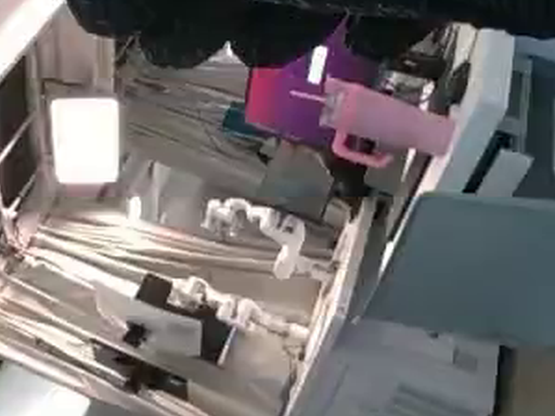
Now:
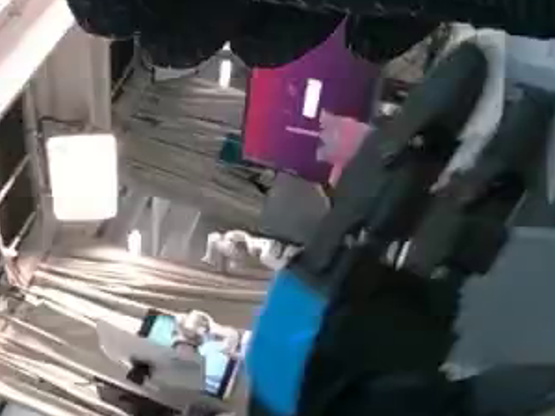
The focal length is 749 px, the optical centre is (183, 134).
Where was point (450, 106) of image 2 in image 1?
moved
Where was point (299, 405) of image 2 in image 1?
moved
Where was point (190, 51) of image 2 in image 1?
on the gripper
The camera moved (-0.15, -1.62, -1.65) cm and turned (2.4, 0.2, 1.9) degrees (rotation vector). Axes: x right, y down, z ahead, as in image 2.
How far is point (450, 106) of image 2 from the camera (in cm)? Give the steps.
Match in image 1: it moved, so can't triangulate
Depth ≈ 24.4 cm
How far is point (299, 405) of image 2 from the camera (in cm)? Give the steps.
Match in image 1: it moved, so can't triangulate
Depth ≈ 26.0 cm
